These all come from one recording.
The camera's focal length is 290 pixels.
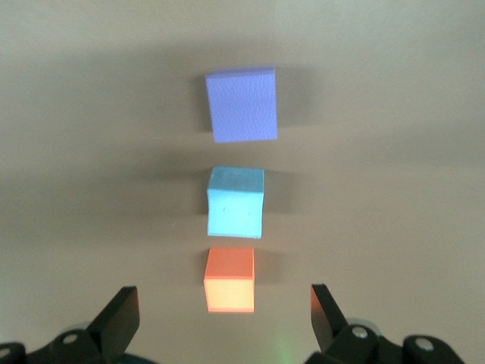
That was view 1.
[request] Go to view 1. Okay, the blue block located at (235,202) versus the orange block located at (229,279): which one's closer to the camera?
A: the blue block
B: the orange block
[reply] A
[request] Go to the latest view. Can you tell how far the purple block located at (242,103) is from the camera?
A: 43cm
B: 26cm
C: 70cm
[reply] B
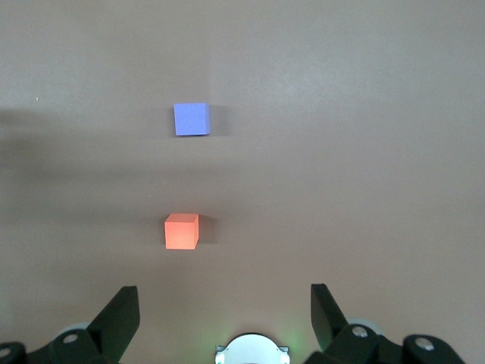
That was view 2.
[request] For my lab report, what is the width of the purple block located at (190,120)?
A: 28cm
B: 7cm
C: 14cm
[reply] B
